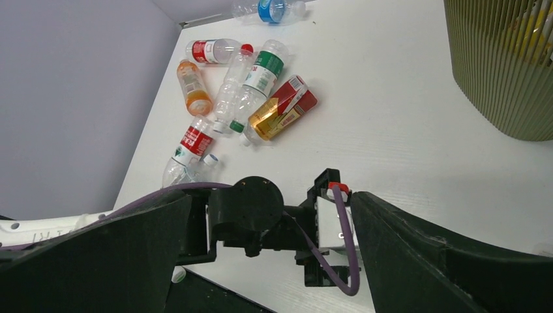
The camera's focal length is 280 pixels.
Q1. Ignore everything else; how wide is the bottle located at (198, 104)?
A1. 6.0 cm

Q2. i need the depth for the white cap located at (210, 160)
A2. 64.7 cm

Q3. I'd like the distance from the camera to the bottle located at (198, 104).
A3. 71.8 cm

